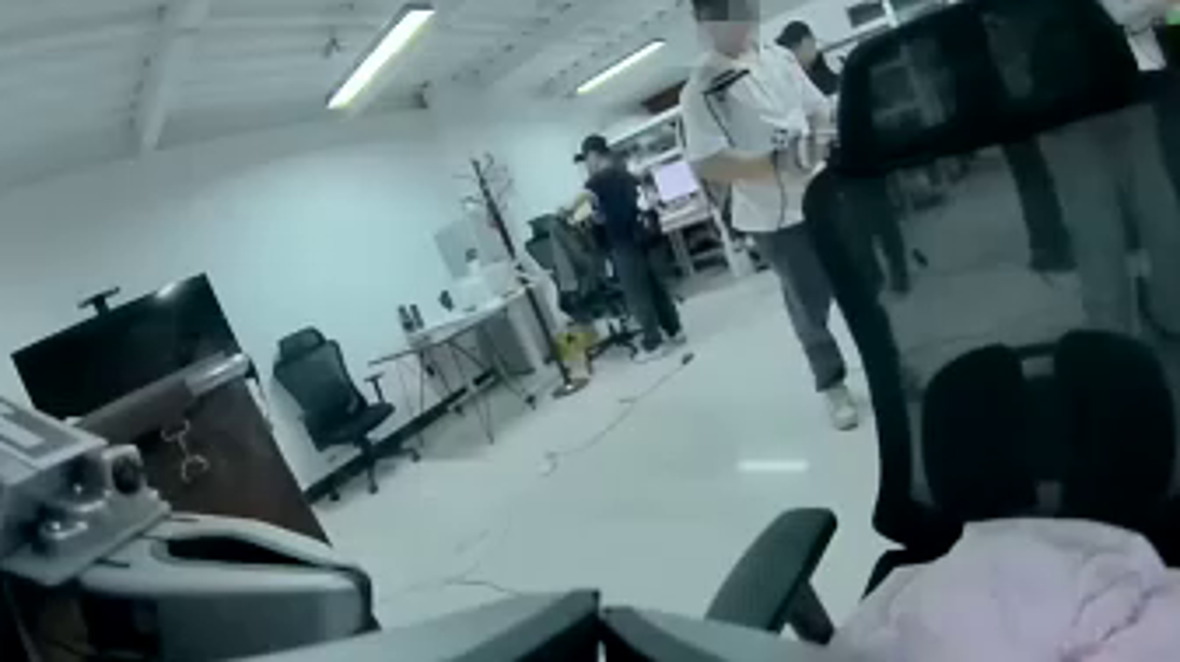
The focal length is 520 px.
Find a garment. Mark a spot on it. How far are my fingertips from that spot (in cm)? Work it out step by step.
Where the fingertips would meet: pixel (564, 577), depth: about 10.7 cm
Garment: pixel (758, 106), depth: about 154.8 cm
Forward = object depth - fingertip depth = 154.8 - 10.7 = 144.1 cm
Right of the fingertips: about 51.4 cm
Down from the fingertips: about -75.3 cm
Total distance = sqrt(forward^2 + right^2 + down^2) = sqrt(144.1^2 + 51.4^2 + (-75.3)^2) = 170.5 cm
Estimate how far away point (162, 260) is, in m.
2.949
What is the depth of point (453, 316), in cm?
413.2
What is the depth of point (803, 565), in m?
0.521
